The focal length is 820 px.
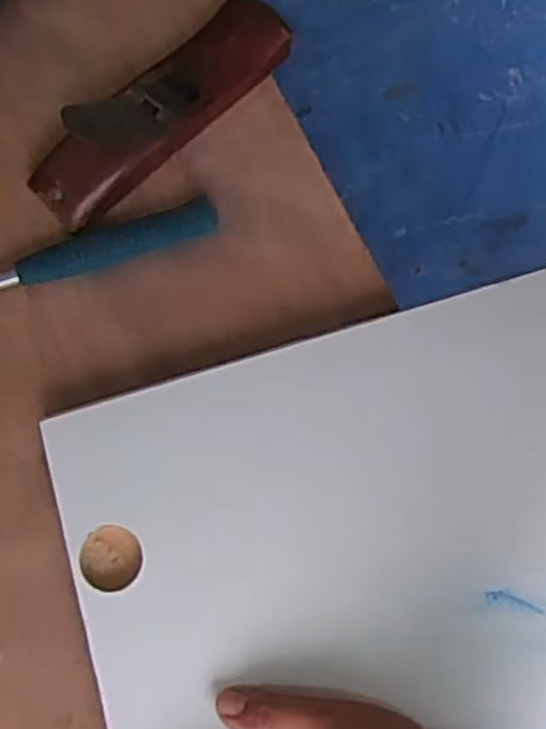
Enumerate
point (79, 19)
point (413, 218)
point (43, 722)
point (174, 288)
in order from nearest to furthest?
point (43, 722) < point (174, 288) < point (79, 19) < point (413, 218)

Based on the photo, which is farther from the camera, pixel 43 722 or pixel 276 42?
pixel 276 42

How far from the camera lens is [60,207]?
510mm

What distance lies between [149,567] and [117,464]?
61mm

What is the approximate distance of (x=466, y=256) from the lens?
1.17 metres

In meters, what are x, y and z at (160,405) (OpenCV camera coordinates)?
(-0.067, 0.023, 0.483)

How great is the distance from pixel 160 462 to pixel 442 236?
0.80 m

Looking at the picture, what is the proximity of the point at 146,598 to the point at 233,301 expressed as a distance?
183mm

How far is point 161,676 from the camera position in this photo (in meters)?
0.45

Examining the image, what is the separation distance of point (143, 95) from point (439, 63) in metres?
0.85

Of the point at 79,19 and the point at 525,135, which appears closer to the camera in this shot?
the point at 79,19

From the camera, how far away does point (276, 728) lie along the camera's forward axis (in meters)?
0.42

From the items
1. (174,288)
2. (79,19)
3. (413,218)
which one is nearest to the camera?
(174,288)

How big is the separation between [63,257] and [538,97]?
955 millimetres

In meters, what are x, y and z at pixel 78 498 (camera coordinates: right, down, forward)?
(-0.113, 0.077, 0.472)

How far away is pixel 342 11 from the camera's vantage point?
1272 mm

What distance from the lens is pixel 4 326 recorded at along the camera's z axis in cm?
50.6

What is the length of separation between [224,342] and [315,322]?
0.06m

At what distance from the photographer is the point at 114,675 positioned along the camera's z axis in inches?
17.54

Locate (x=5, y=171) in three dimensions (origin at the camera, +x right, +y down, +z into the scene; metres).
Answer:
(-0.178, -0.129, 0.528)

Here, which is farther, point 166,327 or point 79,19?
point 79,19

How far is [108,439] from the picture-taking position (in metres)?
0.48

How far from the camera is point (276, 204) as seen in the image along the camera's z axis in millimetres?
533
